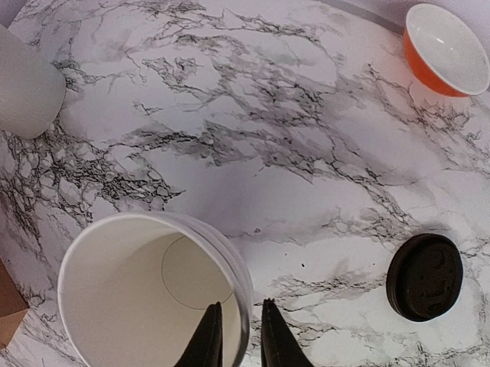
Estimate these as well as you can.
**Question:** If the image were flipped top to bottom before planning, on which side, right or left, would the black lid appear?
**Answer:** Right

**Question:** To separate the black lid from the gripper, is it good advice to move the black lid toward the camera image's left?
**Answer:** No

